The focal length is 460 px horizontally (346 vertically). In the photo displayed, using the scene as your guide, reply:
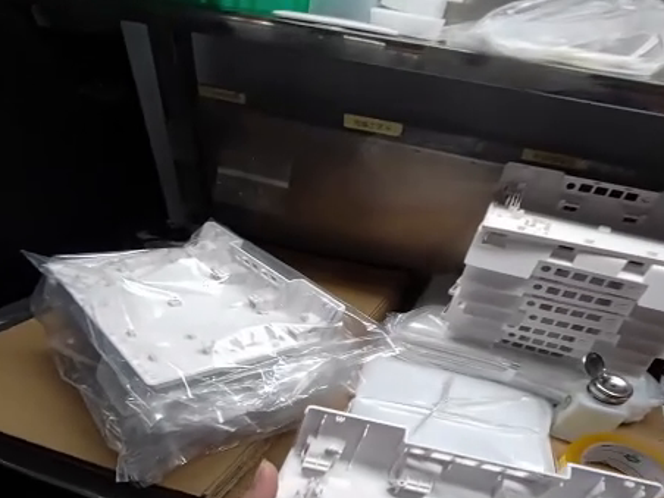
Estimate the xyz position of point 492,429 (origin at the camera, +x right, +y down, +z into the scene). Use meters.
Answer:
(0.164, 0.242, 0.416)

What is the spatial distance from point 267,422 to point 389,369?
0.202m

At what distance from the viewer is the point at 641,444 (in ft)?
1.207

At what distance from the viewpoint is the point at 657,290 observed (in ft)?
1.217

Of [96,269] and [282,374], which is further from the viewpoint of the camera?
[96,269]

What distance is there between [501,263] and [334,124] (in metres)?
0.415

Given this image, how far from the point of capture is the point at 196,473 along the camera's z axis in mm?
338

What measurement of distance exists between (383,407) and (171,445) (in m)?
0.213

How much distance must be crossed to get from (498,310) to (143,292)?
33.7 cm

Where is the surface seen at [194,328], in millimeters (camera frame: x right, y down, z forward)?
(-106, 82, 366)

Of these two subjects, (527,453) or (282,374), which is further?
(527,453)

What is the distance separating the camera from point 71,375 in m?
0.364

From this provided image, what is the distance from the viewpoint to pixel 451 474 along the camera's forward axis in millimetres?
244

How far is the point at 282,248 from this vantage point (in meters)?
0.837

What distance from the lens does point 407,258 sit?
78.8 centimetres

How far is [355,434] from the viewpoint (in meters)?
0.248

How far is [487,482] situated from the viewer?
24.0cm

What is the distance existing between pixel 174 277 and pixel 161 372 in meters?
0.157

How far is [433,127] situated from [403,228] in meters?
0.201

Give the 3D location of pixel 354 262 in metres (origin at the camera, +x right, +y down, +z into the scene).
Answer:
(0.038, 0.032, 0.790)
